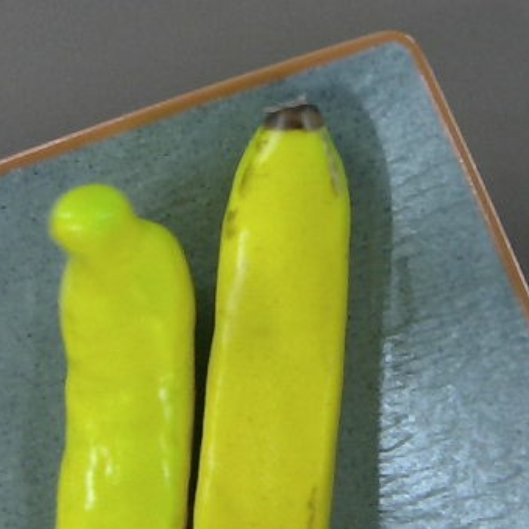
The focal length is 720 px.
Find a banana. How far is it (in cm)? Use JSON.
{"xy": [276, 356], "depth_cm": 18.7}
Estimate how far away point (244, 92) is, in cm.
20.7
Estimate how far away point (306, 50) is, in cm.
27.3
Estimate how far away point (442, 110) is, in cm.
20.5
